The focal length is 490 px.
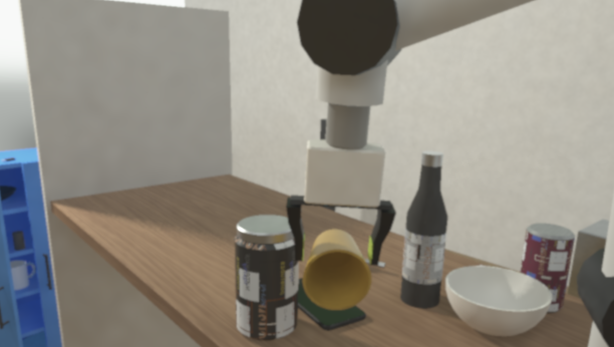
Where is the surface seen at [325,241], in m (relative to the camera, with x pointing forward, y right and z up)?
(0.544, 0.021, -0.076)

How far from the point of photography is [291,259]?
61.8cm

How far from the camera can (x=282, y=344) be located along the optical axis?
2.048 ft

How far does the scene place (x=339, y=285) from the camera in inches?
22.13

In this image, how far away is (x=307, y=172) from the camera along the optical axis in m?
0.504

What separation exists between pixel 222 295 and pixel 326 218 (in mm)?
428

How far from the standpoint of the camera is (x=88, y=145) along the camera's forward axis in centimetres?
126.4

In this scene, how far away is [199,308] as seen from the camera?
0.714m

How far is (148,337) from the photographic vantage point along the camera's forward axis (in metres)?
1.471

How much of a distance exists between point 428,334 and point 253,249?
10.54 inches

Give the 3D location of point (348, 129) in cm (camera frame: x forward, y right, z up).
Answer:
(48.5, 4.1, 4.3)

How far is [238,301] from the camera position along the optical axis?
2.083 ft

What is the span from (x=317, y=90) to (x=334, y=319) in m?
0.339
